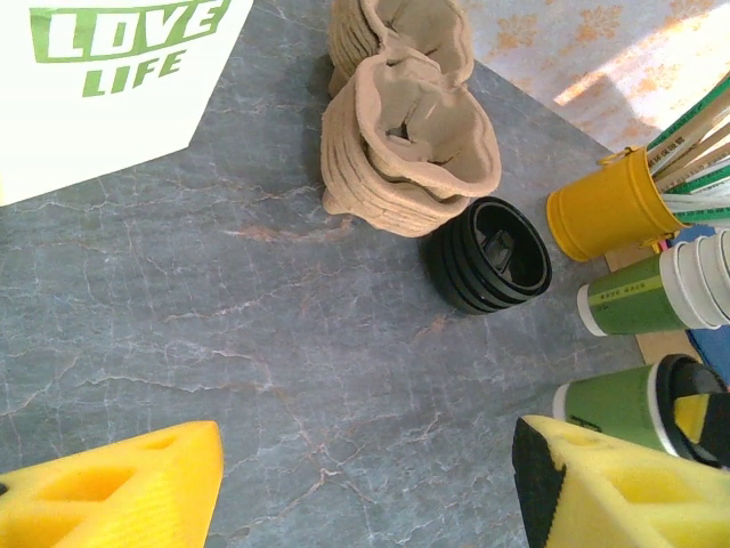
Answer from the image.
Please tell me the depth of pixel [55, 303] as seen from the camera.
About 0.230 meters from the camera.
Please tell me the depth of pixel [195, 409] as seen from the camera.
About 0.253 meters from the camera.
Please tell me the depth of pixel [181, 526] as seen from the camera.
About 0.077 meters from the camera.
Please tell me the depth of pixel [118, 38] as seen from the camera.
About 0.160 meters from the camera.
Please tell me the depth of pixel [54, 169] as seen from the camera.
About 0.222 meters from the camera.
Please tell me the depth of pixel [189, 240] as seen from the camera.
About 0.279 meters from the camera.
